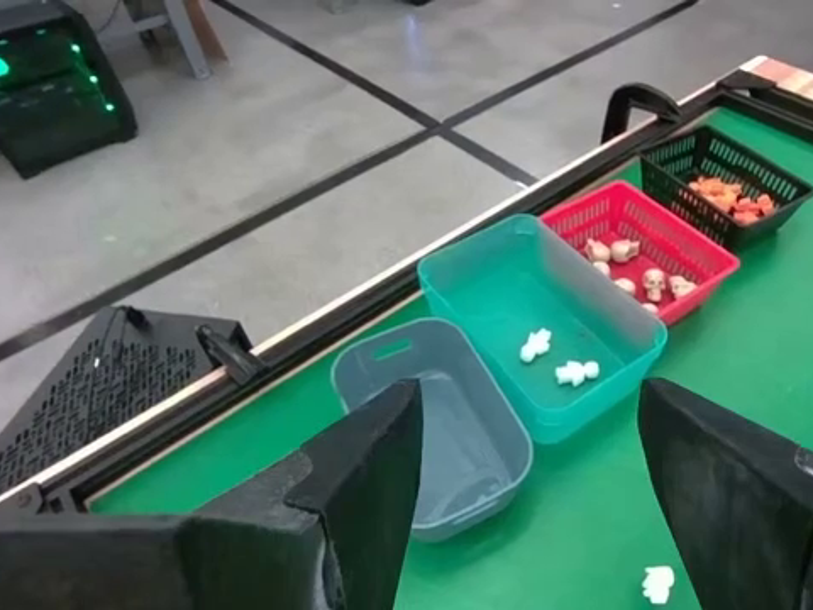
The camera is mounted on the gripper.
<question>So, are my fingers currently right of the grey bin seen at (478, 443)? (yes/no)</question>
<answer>yes</answer>
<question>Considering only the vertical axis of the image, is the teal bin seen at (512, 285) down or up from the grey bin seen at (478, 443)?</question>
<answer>up</answer>
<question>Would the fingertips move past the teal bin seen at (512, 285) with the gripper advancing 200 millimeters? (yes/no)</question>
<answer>no</answer>
